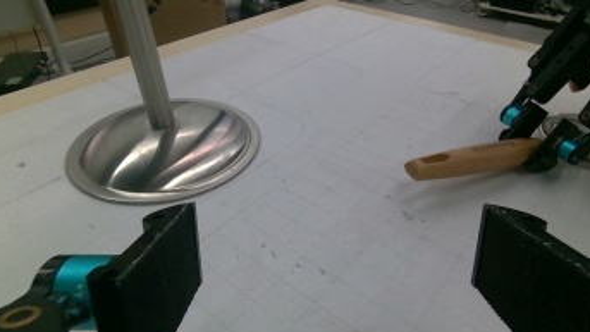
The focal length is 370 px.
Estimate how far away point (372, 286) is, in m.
0.206
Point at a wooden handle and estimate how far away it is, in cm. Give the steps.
Pixel: (499, 155)
Opposite edges: (471, 146), (476, 173)
Span in pixels = √((476 − 471)² + (173 − 146)²) = 27 px
Actual span ≈ 1.9 cm
Distance = focal length × actual span ÷ span in pixels = 370 × 1.9 ÷ 27 = 26.0 cm
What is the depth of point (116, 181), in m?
0.261
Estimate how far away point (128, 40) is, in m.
0.246
